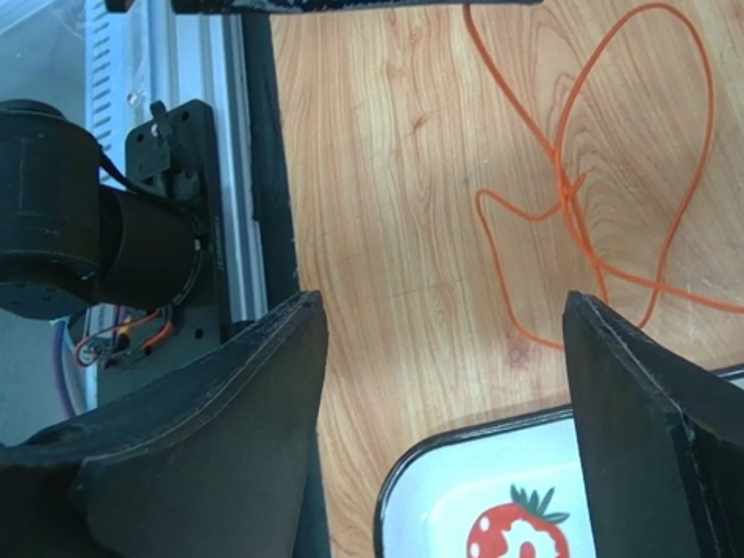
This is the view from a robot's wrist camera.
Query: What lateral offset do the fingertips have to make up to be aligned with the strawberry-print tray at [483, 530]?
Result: 1.8 centimetres right.
